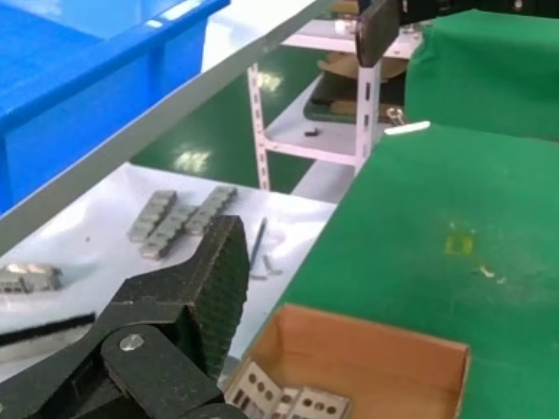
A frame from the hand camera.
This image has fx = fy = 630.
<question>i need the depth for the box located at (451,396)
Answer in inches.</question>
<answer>About 21.1 in from the camera.</answer>
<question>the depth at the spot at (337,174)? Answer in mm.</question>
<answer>I'd estimate 2149 mm.</answer>
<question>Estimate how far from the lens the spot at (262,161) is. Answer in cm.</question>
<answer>Roughly 190.2 cm from the viewpoint.</answer>
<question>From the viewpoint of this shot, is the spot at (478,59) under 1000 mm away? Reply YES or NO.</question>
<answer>NO</answer>
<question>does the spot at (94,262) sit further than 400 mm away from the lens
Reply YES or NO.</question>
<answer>YES</answer>
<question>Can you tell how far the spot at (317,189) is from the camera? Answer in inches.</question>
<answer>81.8 in.</answer>
